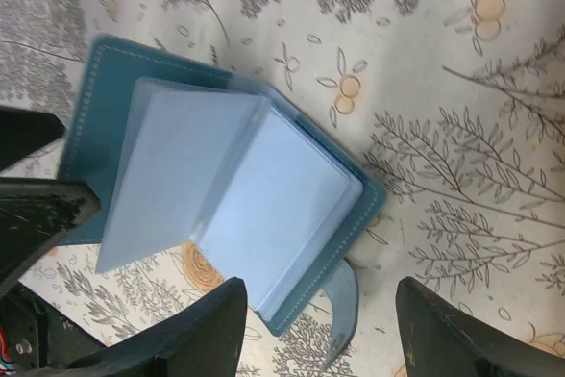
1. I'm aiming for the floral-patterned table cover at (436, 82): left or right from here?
right
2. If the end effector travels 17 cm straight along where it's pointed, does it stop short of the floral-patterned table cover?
no
